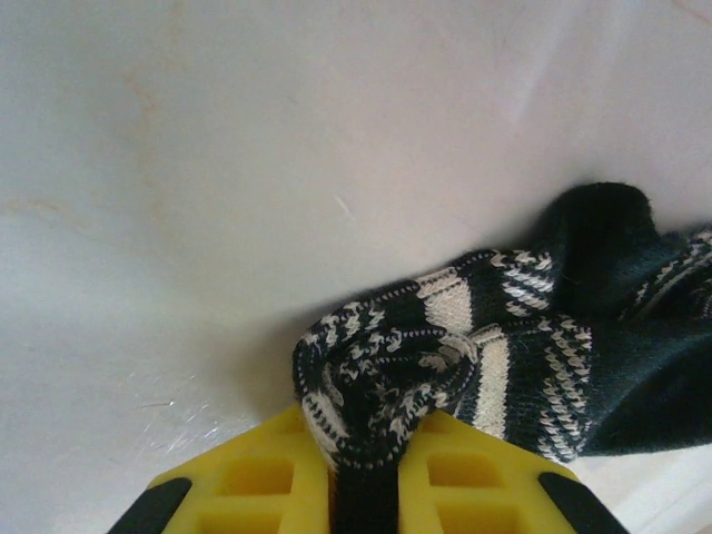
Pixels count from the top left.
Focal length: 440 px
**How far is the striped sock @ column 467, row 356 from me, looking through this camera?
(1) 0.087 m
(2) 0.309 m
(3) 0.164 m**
(1) 0.087 m

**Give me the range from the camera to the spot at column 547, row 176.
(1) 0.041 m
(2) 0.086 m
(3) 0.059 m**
(2) 0.086 m

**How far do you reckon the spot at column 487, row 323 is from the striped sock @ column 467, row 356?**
0.013 m.

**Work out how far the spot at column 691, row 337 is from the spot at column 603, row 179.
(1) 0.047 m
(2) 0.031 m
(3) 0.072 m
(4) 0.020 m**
(1) 0.047 m

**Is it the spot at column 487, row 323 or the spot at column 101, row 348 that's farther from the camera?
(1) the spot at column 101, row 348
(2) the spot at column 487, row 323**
(2) the spot at column 487, row 323

